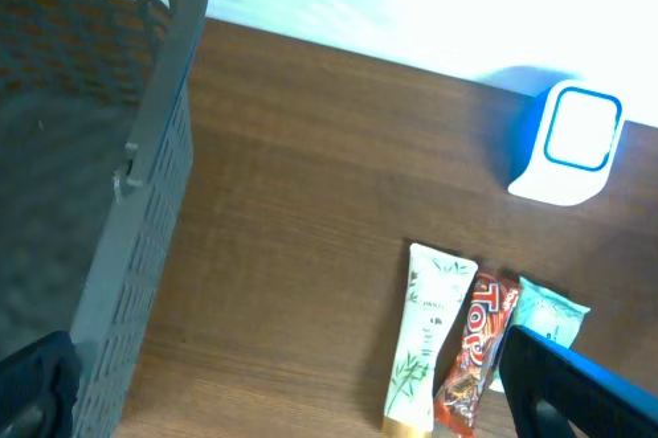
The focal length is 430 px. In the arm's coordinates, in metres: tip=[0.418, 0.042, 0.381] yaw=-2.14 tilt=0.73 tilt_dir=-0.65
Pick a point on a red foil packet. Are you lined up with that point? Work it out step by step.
Red foil packet: pixel (495, 293)
Spot straight below the gripper: (266, 327)
Offset right in the picture ≈ 0.252 m
Offset up in the picture ≈ 0.038 m
Picture right, in the arm's axes = (cos(yaw), sin(yaw)) = (cos(-2.14), sin(-2.14)) = (-0.539, -0.842)
Picture up, in the arm's axes = (-sin(yaw), cos(yaw)) = (0.842, -0.539)
Move = offset right × picture right + offset up × picture up = 0.252 × (-0.539, -0.842) + 0.038 × (0.842, -0.539) = (-0.104, -0.233) m
New position = tip + move = (0.418, 0.042) + (-0.104, -0.233) = (0.314, -0.191) m
Distance to move = √((-0.104)² + (-0.233)²) = 0.255 m
Lined up (within 0.02 m)? 0.255 ≥ 0.02, so no
